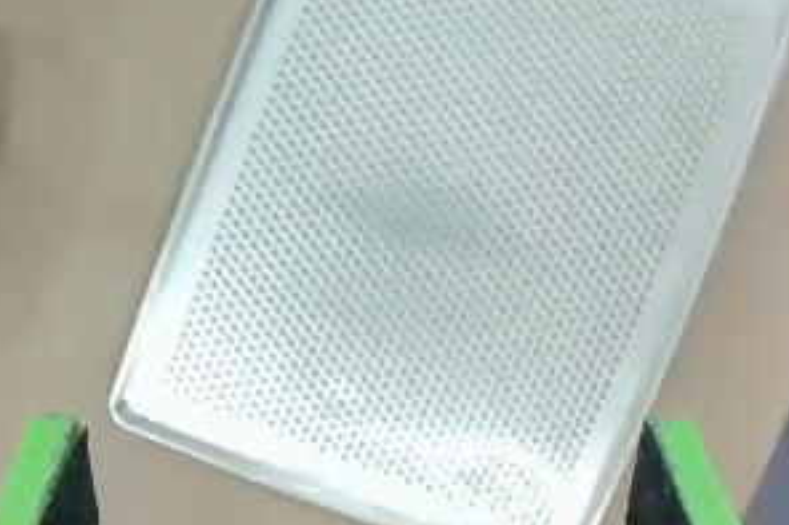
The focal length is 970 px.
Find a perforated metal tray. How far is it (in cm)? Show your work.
Pixel: (497, 97)
Opposite edges: (217, 104), (694, 290)
Span in the image = sqrt((694 - 217)^2 + (290 - 104)^2) = 512 px
Actual span: about 30.8 cm
Distance from the camera = focal length * actual span / span in the image = 970 * 30.8 / 512 = 58.4 cm
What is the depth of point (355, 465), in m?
0.58
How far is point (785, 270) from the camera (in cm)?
56.3
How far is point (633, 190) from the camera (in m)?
0.56
